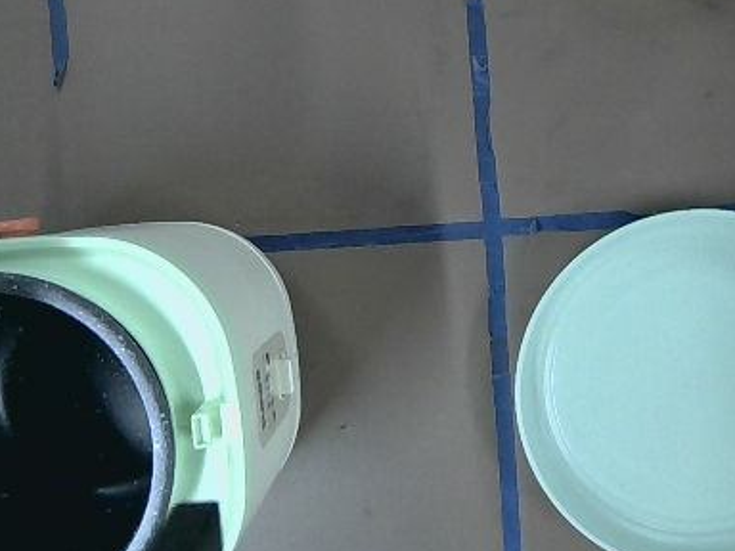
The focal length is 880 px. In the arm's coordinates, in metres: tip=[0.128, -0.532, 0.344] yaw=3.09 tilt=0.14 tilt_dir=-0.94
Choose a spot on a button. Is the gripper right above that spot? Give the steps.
Button: at (286, 375)
Spot straight below the gripper: (499, 302)
Error right in the picture ~ -0.106 m
Error up in the picture ~ -0.027 m
Picture right, in the arm's axes = (cos(yaw), sin(yaw)) = (cos(3.09), sin(3.09)) = (-0.999, 0.052)
Picture up, in the arm's axes = (-sin(yaw), cos(yaw)) = (-0.052, -0.999)
Move = error right * picture right + error up * picture up = -0.106 * (-0.999, 0.052) + (-0.027) * (-0.052, -0.999) = (0.107, 0.021) m
New position = tip + move = (0.128, -0.532) + (0.107, 0.021) = (0.235, -0.511) m
Distance to move = sqrt(0.107**2 + 0.021**2) = 0.109 m
Lined up (within 0.02 m)? 0.109 >= 0.02, so no
